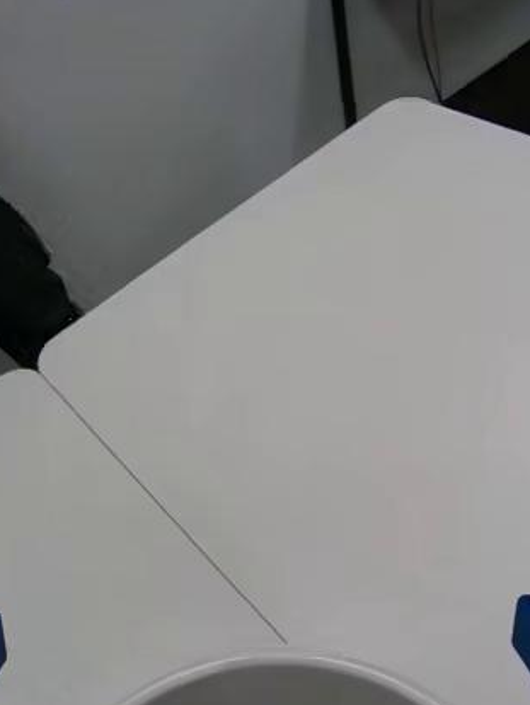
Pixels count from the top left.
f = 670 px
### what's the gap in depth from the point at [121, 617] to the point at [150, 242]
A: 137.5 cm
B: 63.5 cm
A

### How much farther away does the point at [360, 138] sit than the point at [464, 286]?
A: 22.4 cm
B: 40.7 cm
A

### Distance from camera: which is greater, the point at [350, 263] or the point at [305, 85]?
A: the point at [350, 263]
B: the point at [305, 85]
B

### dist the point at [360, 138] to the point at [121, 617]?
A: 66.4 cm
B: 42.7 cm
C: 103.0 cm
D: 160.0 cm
A

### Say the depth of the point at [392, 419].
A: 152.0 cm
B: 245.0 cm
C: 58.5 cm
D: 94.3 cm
C

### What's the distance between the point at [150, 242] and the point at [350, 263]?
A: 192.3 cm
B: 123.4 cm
B

